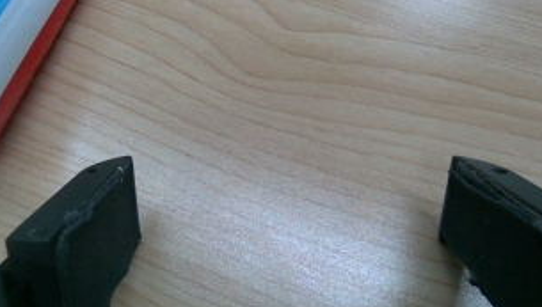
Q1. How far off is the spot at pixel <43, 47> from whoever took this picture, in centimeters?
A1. approx. 11.9 cm

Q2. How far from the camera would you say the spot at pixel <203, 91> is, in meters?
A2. approx. 0.126 m

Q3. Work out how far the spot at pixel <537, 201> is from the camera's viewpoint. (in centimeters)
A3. approx. 6.6 cm

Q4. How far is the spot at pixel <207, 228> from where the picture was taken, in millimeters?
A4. approx. 104 mm

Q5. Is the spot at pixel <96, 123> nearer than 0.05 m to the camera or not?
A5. nope

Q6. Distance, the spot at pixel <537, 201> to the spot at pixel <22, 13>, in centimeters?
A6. approx. 13.4 cm

